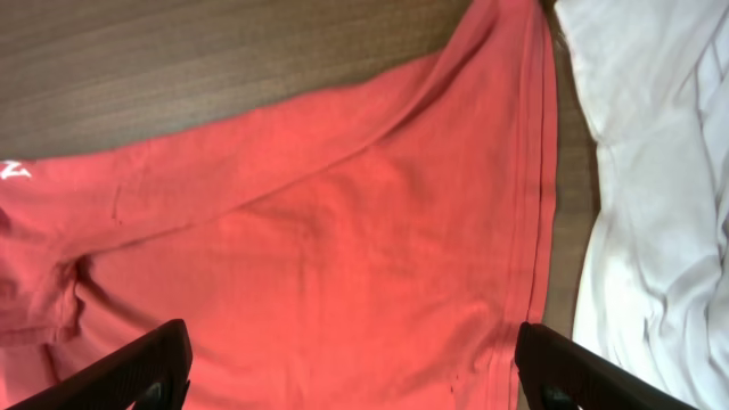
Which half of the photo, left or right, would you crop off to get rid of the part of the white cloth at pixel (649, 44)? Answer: right
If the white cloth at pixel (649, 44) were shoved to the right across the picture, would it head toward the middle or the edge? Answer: the edge
